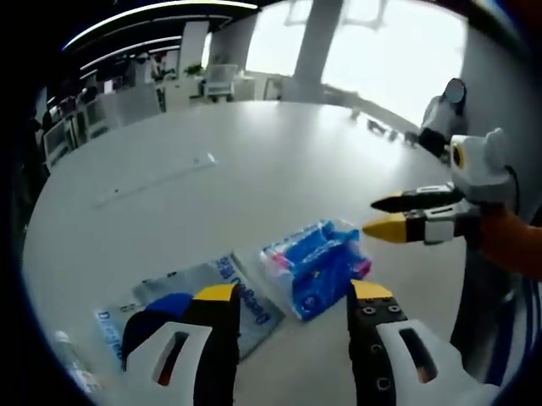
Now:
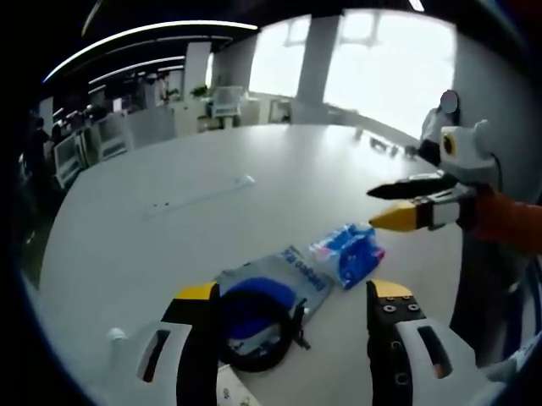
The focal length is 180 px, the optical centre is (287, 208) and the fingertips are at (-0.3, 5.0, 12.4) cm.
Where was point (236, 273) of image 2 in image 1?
[156, 285]
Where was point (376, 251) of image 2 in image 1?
[359, 263]
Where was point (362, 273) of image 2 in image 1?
[333, 296]
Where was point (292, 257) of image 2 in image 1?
[229, 270]
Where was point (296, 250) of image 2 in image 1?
[237, 260]
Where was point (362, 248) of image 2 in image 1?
[338, 258]
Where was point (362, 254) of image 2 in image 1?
[337, 267]
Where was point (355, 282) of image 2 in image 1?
[319, 311]
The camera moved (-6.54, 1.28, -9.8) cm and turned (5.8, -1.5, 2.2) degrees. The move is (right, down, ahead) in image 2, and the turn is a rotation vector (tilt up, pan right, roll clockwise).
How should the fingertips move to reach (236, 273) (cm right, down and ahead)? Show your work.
In image 1: (156, 285)
Lens distortion: too large to triangulate
Depth by eye ≈ 24.5 cm
Right of the camera ≈ -7.5 cm
Down from the camera ≈ 9.5 cm
Offset = (right, down, depth) − fingertips = (-7.5, 9.5, 24.5) − (-0.3, 5.0, 12.4) = (-7.2, 4.5, 12.1) cm
Between the fingers? no
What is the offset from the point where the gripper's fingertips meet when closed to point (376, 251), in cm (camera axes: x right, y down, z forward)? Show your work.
In image 1: (359, 263)
Lens distortion: significant, but it mostly cancels in the depth
Corrected for the turn = (359, 263) rotated by (-5.8, 1.5, -2.2) degrees = (370, 281)
Shift in y = 281 − 251 = 30 px
Pixels from centre = 281 − 208 = 73 px
Depth = (focal length × move down − pixels from centre × move ahead) ÷ shift = (180 × 1.28 − 73 × (-9.8)) ÷ 30 = (230.4 − (-715.4)) ÷ 30 = 945.8 ÷ 30 = 31.5 cm
Right of the camera ≈ 17.4 cm
Down from the camera ≈ 8.4 cm
Offset = (right, down, depth) − fingertips = (17.4, 8.4, 31.5) − (-0.3, 5.0, 12.4) = (17.7, 3.4, 19.1) cm
Between the fingers? no
